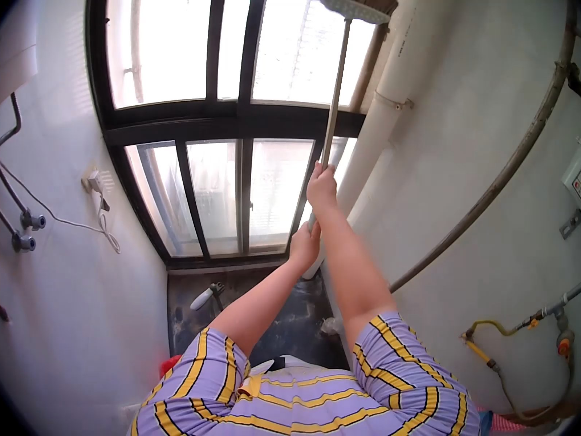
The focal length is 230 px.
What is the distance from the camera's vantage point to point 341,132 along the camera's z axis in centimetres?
203.6

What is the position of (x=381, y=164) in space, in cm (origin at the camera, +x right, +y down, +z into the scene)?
(42.9, -25.0, 97.7)

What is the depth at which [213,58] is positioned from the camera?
548 mm

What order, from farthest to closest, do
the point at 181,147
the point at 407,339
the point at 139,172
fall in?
the point at 139,172, the point at 181,147, the point at 407,339

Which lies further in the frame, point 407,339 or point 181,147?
point 181,147

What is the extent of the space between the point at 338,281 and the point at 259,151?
2.635 feet

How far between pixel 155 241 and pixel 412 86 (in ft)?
5.017

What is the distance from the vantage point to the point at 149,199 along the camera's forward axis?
41.15 inches

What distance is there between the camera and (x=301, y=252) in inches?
19.33

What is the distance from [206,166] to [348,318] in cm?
159.1

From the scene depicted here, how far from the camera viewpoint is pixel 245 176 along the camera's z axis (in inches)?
39.65

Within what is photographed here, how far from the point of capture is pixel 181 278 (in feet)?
4.813

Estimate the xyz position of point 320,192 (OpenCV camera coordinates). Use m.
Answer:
(0.064, -0.054, 0.476)

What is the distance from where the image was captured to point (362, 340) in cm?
29.2

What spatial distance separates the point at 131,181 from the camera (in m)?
0.842

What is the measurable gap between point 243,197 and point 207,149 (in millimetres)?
929

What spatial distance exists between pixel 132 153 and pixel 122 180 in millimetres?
143

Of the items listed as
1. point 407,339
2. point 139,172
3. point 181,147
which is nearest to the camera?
point 407,339

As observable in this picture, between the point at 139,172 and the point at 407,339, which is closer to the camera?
the point at 407,339

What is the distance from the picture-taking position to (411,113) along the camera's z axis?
72.0cm

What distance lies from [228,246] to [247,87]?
3.655ft

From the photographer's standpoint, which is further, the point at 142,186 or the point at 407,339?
the point at 142,186

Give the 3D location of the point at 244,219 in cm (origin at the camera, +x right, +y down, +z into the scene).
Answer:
(-25.9, 1.1, 124.7)
